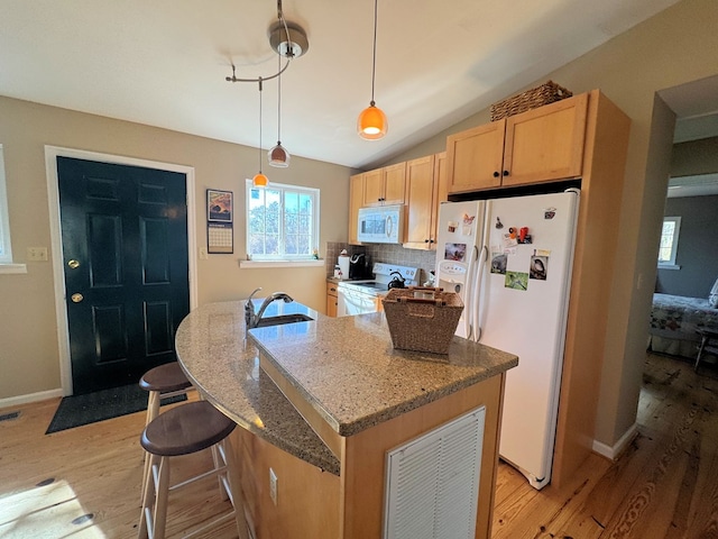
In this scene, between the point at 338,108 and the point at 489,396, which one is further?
the point at 338,108

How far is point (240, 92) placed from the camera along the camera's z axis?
230cm

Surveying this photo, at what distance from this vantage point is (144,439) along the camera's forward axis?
113 cm

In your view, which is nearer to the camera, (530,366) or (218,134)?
(530,366)

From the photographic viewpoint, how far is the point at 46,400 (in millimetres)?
2498

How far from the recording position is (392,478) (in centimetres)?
81

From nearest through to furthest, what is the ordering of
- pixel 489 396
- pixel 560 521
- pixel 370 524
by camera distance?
pixel 370 524
pixel 489 396
pixel 560 521

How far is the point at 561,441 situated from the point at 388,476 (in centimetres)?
152

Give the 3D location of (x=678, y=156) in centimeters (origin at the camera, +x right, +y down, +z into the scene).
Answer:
(304, -108, 286)

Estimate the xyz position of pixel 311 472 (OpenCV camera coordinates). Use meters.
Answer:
(-0.14, 0.61, 0.91)

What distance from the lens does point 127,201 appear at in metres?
2.68

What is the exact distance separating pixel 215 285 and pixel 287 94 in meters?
1.98

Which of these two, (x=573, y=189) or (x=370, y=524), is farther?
(x=573, y=189)

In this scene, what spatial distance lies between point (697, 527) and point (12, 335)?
4589mm

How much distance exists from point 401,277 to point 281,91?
2114mm

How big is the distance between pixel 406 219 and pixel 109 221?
2.73 m

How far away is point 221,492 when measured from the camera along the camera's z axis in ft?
5.48

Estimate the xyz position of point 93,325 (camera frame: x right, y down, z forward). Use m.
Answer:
(-2.32, 0.49, 2.63)

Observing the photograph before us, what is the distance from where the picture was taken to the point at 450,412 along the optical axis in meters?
0.95

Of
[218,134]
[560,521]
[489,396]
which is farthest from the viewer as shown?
[218,134]

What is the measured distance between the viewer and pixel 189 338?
60.2 inches

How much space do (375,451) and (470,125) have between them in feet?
9.61

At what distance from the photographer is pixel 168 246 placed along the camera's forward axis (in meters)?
2.89
